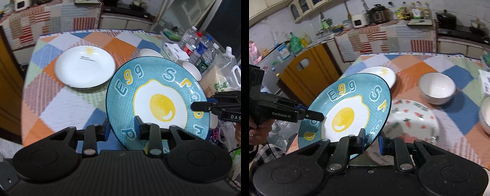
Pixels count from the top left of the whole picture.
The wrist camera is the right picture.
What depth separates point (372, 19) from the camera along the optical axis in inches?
55.88

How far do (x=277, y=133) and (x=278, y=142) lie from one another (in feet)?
0.475

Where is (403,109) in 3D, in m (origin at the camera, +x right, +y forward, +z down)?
(0.099, 0.339, 0.034)

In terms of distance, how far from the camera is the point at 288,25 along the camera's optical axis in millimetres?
1657

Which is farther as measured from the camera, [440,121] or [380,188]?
[440,121]

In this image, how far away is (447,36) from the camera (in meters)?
0.980

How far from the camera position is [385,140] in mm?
100

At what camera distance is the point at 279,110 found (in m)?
0.151

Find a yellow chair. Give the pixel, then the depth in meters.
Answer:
[308, 74], 0.662 meters

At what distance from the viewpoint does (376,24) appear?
1.396 metres

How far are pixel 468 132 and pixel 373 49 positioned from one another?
4.831 feet

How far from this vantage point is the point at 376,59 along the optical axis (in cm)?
65.9

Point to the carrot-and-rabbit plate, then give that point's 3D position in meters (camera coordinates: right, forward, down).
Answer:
(412, 121), at (0.119, 0.312, 0.062)

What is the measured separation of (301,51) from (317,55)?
191.2 cm

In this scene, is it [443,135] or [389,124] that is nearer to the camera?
[443,135]

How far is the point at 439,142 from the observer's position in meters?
0.255

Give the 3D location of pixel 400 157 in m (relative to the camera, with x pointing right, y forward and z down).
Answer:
(0.019, 0.065, 0.036)

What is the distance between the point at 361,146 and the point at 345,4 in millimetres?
2132

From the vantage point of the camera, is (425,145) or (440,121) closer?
(425,145)
